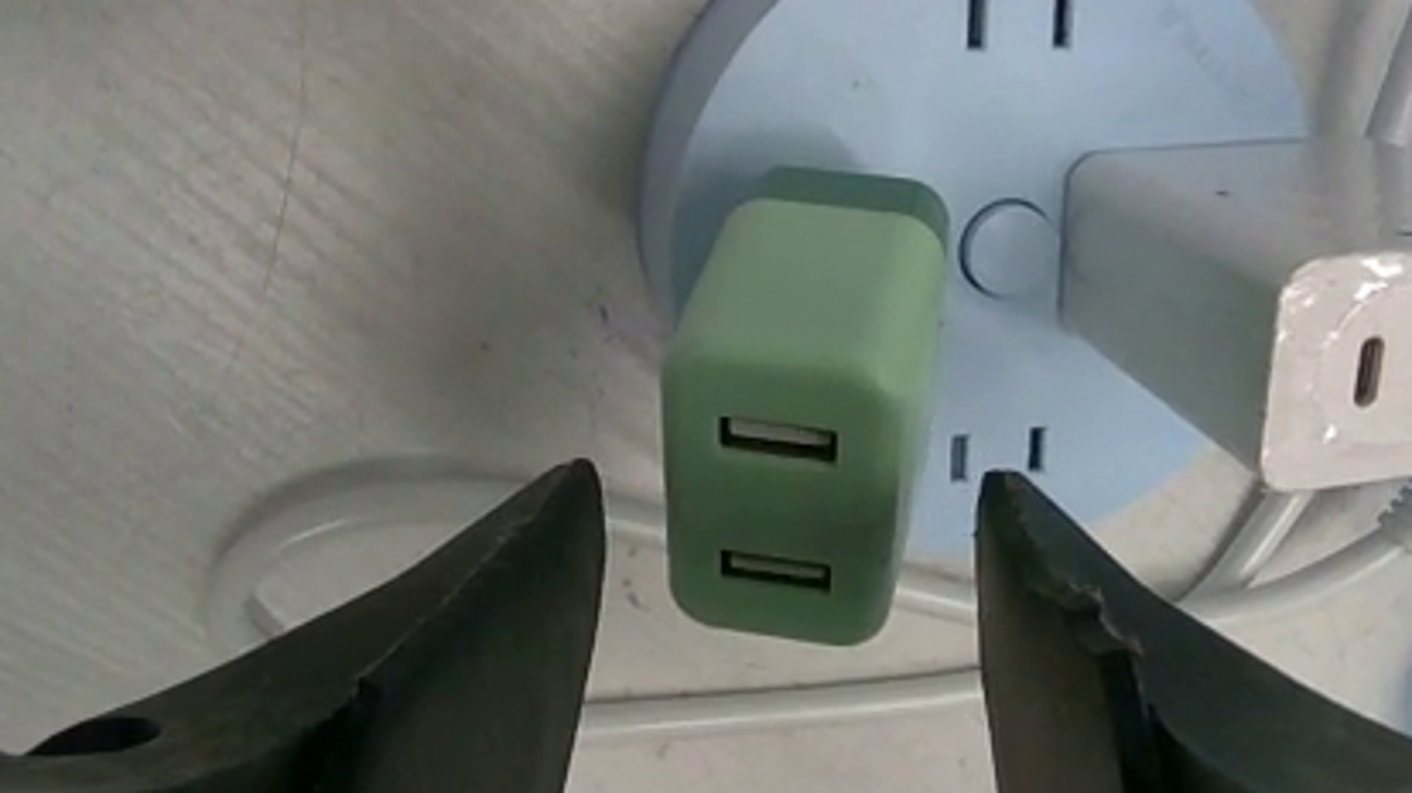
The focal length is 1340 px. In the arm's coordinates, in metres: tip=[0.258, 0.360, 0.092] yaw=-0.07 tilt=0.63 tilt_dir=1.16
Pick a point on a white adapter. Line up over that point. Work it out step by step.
White adapter: pixel (1355, 309)
Spot straight below the gripper: (785, 503)
Gap right in the image ≈ 0.062 m
Gap up in the image ≈ 0.021 m
Image right, in the arm's axes = (cos(yaw), sin(yaw)) = (cos(-0.07), sin(-0.07)) = (0.998, -0.070)
Image up, in the arm's axes = (-sin(yaw), cos(yaw)) = (0.070, 0.998)
Move = gap right * image right + gap up * image up = 0.062 * (0.998, -0.070) + 0.021 * (0.070, 0.998) = (0.063, 0.017) m
Target = tip + move = (0.258, 0.360) + (0.063, 0.017) = (0.321, 0.377) m
Distance to move = sqrt(0.063^2 + 0.017^2) = 0.065 m
Lined up before moving (within 0.02 m)? 0.065 >= 0.02, so no
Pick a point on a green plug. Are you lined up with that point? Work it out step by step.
Green plug: pixel (808, 343)
Spot straight below the gripper: (785, 503)
Gap right in the image ≈ 0.001 m
Gap up in the image ≈ 0.021 m
Image right, in the arm's axes = (cos(yaw), sin(yaw)) = (cos(-0.07), sin(-0.07)) = (0.998, -0.070)
Image up, in the arm's axes = (-sin(yaw), cos(yaw)) = (0.070, 0.998)
Move = gap right * image right + gap up * image up = 0.001 * (0.998, -0.070) + 0.021 * (0.070, 0.998) = (0.002, 0.021) m
Target = tip + move = (0.258, 0.360) + (0.002, 0.021) = (0.260, 0.381) m
Distance to move = sqrt(0.002^2 + 0.021^2) = 0.021 m
Lined up (within 0.02 m)? 0.021 >= 0.02, so no
